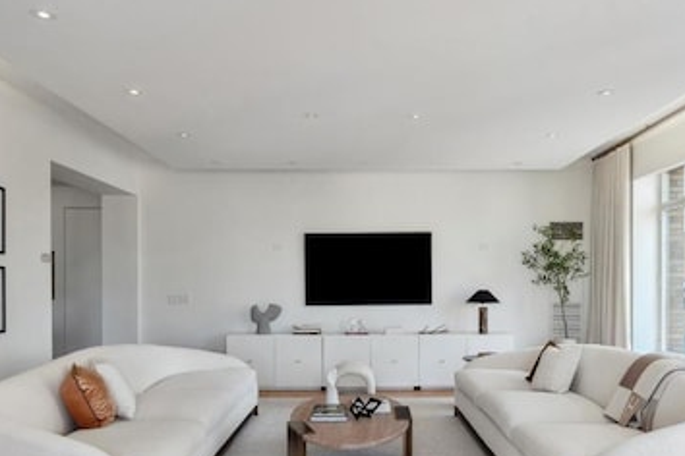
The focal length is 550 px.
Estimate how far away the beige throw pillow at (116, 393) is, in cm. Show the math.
Edges: (104, 362), (131, 418)
True span ≈ 39.3 cm
Span in pixels = √((131 − 104)² + (418 − 362)²) = 62 px
Distance = focal length × true span ÷ span in pixels = 550 × 39.3 ÷ 62 = 348.6 cm
